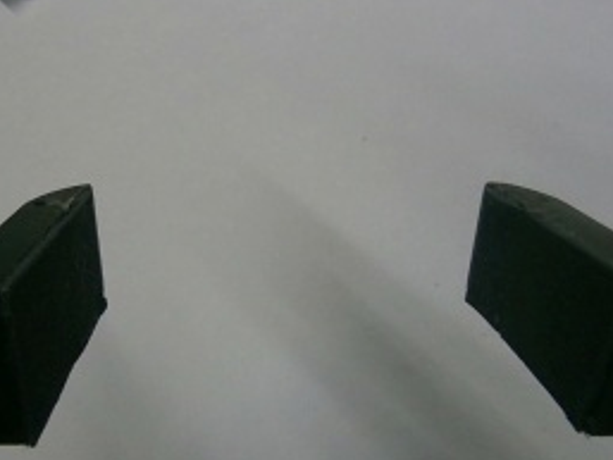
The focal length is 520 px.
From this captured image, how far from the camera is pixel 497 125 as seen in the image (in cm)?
17.9

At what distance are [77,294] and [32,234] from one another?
0.015 metres

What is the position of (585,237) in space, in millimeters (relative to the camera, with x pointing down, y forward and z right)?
(1, 82, 41)

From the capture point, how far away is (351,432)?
0.459 ft

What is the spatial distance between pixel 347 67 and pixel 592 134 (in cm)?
8.6

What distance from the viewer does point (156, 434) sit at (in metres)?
0.146

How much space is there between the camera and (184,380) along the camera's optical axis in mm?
153

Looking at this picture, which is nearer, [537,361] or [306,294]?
[537,361]

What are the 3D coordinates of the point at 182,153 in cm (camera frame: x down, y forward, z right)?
(-2.9, 19.4, -4.8)

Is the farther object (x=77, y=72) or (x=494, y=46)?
(x=77, y=72)

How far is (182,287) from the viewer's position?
0.168 meters

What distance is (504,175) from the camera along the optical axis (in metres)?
0.170

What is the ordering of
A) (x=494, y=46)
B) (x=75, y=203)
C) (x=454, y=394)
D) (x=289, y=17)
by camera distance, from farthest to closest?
(x=289, y=17)
(x=494, y=46)
(x=454, y=394)
(x=75, y=203)

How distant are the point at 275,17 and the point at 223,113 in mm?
53

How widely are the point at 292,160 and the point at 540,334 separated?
0.113 metres

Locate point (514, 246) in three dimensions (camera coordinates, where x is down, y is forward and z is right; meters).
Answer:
(0.003, 0.095, 0.036)

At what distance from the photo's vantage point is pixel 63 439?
149 millimetres

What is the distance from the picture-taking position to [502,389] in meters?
0.140

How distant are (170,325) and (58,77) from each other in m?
0.139

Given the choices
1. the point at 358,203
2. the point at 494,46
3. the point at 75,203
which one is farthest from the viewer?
the point at 494,46

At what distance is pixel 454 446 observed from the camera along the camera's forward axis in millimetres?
135

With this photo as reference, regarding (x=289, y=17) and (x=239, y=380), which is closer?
(x=239, y=380)

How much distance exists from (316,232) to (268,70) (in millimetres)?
77
